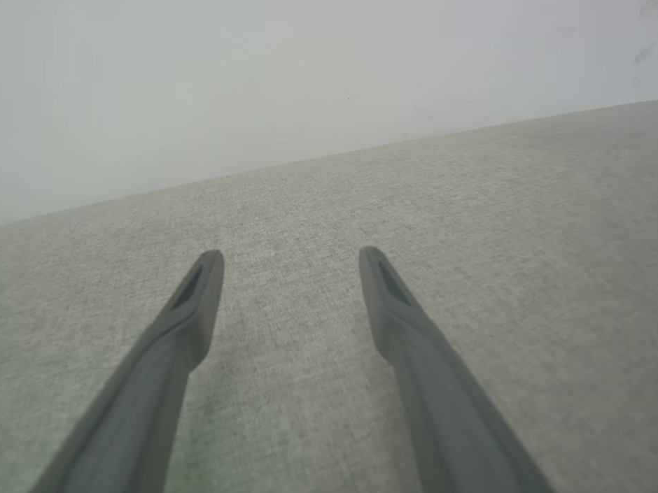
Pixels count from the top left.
Taking depth into account, the white wall at (213, 84) and the spot at (545, 159) are 34 cm apart.
Taking depth into account, the spot at (542, 28) and the spot at (247, 139) are 46 cm apart.
Taking depth into account, the spot at (656, 470) and the spot at (24, 26) are 51 cm apart.
Taking depth into account, the spot at (347, 144) and the spot at (218, 156) are 18 cm apart.
Between the spot at (656, 470) and the white wall at (213, 84), the one more in the foreground is the spot at (656, 470).
Between the spot at (545, 159) and the spot at (347, 144), the lens is nearest to the spot at (545, 159).
